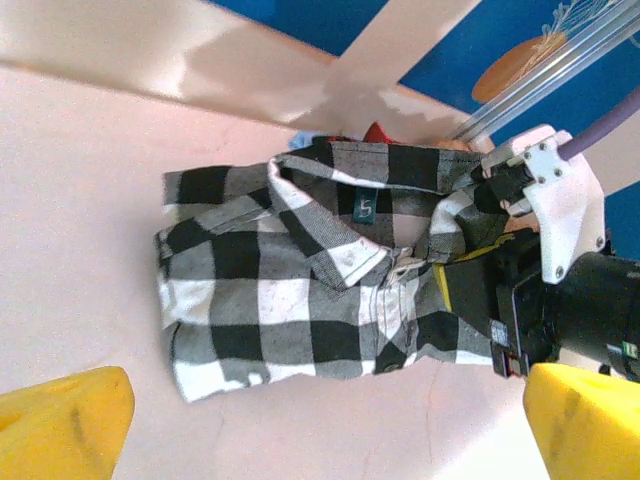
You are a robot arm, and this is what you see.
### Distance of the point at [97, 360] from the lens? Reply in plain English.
The camera is 29.1 centimetres from the point at [97, 360].

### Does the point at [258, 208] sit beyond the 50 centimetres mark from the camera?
no

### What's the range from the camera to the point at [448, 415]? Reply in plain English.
Roughly 50.7 centimetres.

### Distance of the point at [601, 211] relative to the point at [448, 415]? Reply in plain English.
Straight line: 38.1 centimetres.

